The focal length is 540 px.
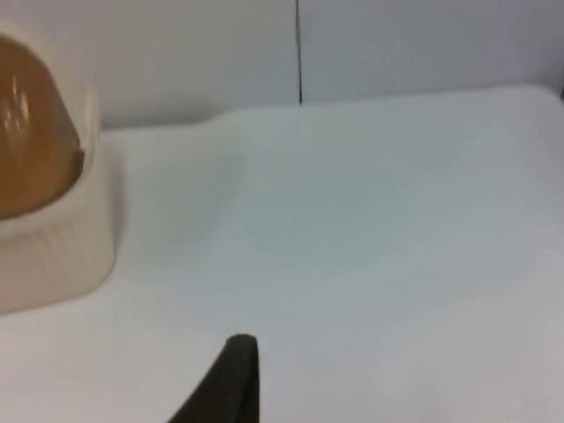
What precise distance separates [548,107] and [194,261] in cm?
55.5

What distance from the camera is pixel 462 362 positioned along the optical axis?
1.582 feet

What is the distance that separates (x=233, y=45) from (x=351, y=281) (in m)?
0.395

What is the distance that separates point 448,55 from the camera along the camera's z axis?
2.613 feet

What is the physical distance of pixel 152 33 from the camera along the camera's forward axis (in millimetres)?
736

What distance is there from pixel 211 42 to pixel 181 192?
22.7 centimetres

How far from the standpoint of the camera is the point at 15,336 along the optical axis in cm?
53.1

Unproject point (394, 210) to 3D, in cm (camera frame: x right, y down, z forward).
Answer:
(13.4, -2.0, 63.5)

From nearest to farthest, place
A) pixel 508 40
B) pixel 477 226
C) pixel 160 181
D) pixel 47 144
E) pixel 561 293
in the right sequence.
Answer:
pixel 47 144 < pixel 561 293 < pixel 477 226 < pixel 160 181 < pixel 508 40

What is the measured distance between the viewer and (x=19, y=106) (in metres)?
0.466

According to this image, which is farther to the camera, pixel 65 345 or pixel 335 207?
pixel 335 207

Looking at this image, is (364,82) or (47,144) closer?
(47,144)

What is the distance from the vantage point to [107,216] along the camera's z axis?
22.63 inches

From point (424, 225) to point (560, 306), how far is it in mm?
161

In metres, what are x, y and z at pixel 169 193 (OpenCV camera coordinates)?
(-0.141, -0.042, 0.682)

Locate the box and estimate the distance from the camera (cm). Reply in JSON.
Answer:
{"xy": [53, 256], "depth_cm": 50.8}

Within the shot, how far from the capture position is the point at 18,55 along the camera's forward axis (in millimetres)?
473

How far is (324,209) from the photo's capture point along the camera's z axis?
64.4 cm
